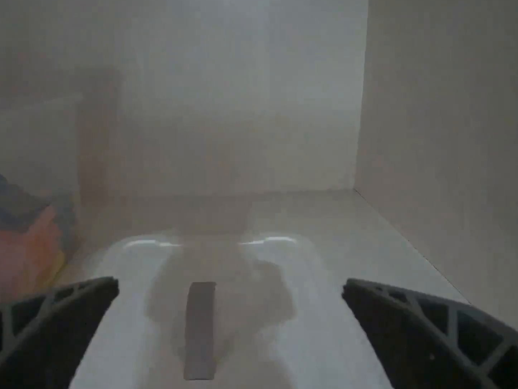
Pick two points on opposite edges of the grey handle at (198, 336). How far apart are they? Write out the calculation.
True size ≈ 9.3 cm
Opposite edges: (198, 380), (199, 281)
Size in pixels = √((199 − 198)² + (380 − 281)²) = 99 px
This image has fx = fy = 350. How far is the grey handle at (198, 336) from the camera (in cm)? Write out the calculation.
Distance = focal length × true size / size in pixels = 350 × 9.3 / 99 = 32.9 cm
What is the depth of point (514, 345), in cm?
6.0
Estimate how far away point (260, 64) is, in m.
0.656
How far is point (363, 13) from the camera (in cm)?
63.2
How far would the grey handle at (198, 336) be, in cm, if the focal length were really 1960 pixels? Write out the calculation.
Distance = focal length × true size / size in pixels = 1960 × 9.3 / 99 = 184.1 cm
